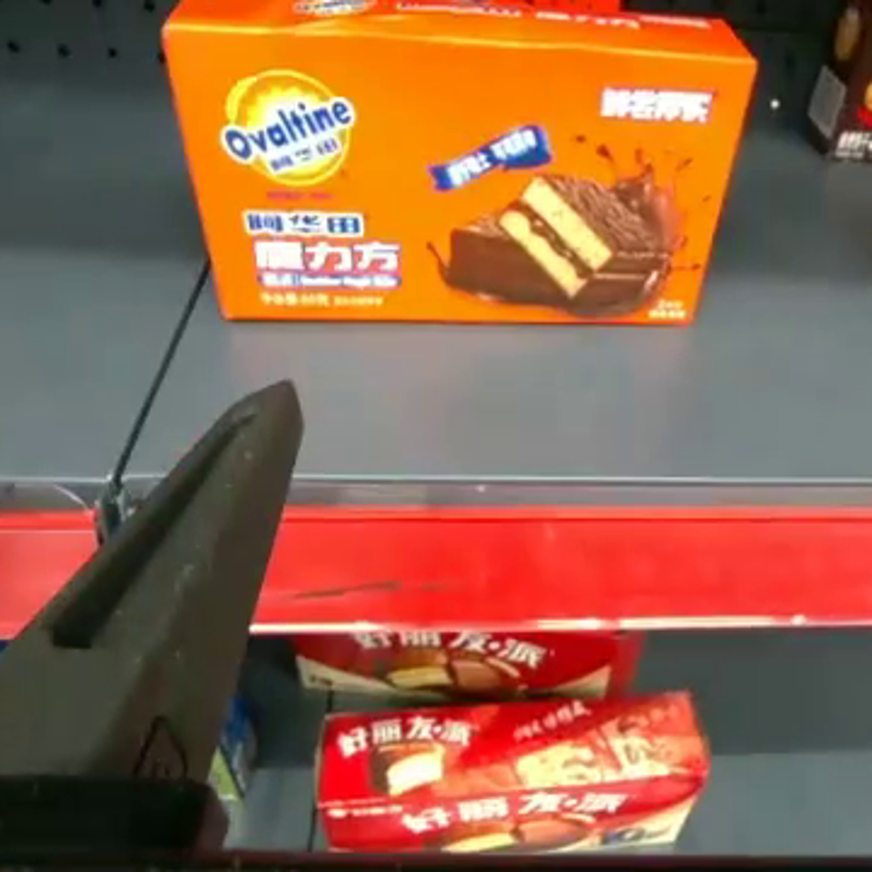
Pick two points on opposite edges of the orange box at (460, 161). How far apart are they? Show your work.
Physical size ~ 17.2 cm
Edges: (190, 158), (731, 164)
Size in the image = sqrt((731 - 190)**2 + (164 - 158)**2) = 541 px
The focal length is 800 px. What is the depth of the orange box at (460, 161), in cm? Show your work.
Depth = focal length * physical size / size in the image = 800 * 17.2 / 541 = 25.4 cm
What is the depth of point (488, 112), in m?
0.245
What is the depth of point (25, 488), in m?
0.226
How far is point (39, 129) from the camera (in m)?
0.385
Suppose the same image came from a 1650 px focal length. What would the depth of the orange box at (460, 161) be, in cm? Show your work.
Depth = focal length * physical size / size in the image = 1650 * 17.2 / 541 = 52.5 cm
